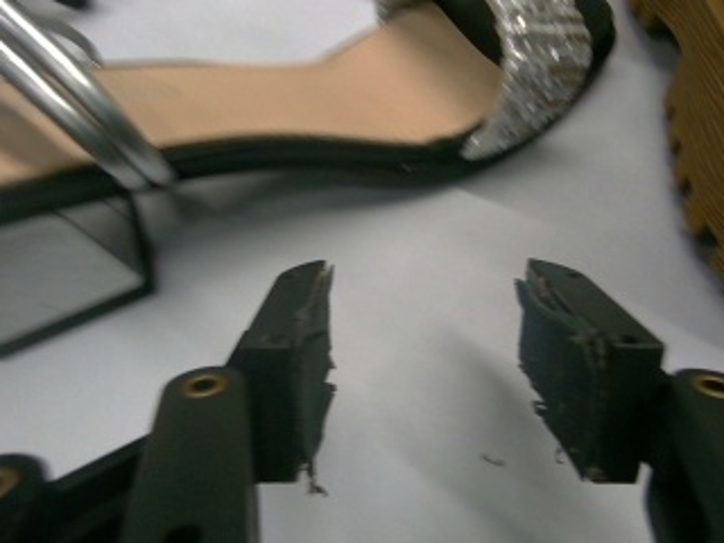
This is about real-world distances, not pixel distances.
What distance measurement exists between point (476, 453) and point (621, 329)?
5.4 cm

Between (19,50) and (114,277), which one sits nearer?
(19,50)

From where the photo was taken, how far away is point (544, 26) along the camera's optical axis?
13.0cm

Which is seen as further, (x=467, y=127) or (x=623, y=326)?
(x=467, y=127)

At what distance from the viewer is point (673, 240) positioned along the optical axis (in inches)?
5.33

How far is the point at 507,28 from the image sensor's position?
12.7 centimetres

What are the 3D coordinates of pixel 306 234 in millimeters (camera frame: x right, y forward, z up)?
(-17, 154, 12)

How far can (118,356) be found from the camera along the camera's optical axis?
5.34 inches

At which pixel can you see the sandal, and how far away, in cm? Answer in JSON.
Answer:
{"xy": [302, 102], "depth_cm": 14.9}

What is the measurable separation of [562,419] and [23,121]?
13.3cm

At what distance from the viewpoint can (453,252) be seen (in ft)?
0.47

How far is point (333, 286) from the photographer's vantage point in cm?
14.1

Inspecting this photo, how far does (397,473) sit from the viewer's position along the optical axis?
108 millimetres

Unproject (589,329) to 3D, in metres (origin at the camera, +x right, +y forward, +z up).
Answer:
(0.033, 0.069, -0.008)

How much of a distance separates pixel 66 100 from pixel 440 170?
0.11 m

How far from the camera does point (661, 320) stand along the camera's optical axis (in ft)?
0.40

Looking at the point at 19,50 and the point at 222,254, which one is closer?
the point at 19,50

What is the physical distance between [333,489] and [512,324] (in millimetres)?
60
